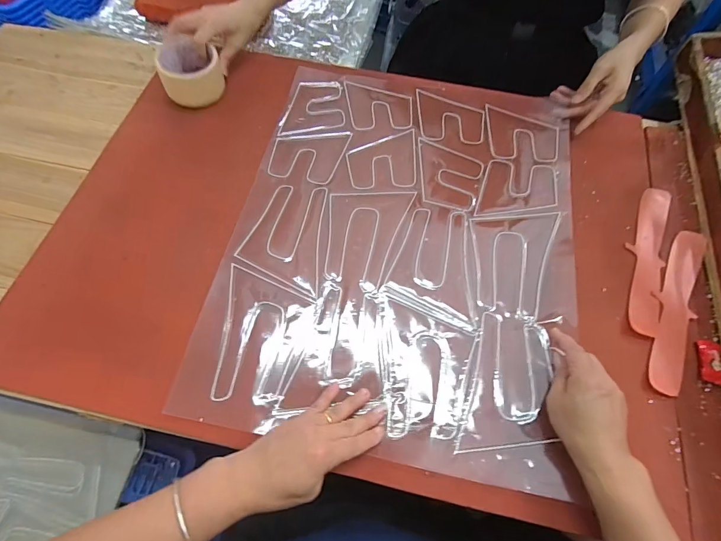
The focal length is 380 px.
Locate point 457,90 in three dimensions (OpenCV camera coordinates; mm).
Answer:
(159, -295, 619)

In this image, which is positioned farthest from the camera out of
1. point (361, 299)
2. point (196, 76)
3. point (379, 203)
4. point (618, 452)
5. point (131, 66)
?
point (131, 66)

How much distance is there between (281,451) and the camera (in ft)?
1.123

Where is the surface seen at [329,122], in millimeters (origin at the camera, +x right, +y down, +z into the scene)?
(-48, -231, 590)

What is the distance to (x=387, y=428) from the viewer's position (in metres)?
0.400

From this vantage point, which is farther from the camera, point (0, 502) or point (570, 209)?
point (0, 502)

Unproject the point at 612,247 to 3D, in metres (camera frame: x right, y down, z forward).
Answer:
(0.339, -0.031, 0.508)

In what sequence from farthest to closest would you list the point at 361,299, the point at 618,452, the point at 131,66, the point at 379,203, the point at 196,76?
the point at 131,66 > the point at 196,76 > the point at 379,203 > the point at 361,299 > the point at 618,452

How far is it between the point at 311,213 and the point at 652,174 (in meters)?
0.503

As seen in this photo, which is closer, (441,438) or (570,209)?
(441,438)

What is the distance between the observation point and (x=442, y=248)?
1.640ft

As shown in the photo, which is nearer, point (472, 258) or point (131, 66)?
point (472, 258)

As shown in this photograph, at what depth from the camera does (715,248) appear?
0.488 m

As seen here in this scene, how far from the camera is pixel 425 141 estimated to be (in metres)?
0.575

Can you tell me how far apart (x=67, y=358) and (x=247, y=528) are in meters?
0.305

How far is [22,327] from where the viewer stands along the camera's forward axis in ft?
1.488

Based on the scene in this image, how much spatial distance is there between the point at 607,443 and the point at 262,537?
387 mm

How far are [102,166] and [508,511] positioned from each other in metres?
0.676

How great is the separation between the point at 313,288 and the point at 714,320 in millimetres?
491

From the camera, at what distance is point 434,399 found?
0.420 metres

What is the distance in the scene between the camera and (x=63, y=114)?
607 millimetres

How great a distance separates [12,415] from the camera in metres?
0.645

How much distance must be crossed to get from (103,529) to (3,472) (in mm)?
562
